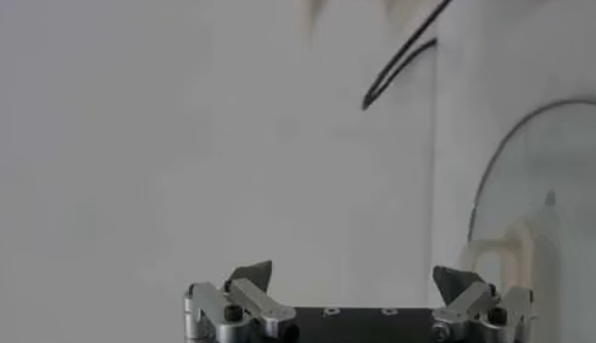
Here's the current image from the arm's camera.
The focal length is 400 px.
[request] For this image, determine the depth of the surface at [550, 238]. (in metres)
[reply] 0.270 metres
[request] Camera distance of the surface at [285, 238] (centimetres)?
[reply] 55.3 centimetres
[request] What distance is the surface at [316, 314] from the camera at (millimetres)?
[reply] 164 millimetres
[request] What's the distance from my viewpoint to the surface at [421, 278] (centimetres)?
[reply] 54.4 centimetres
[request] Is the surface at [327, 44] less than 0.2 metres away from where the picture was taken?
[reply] No
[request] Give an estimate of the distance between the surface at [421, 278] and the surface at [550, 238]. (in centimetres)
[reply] 29.2 centimetres
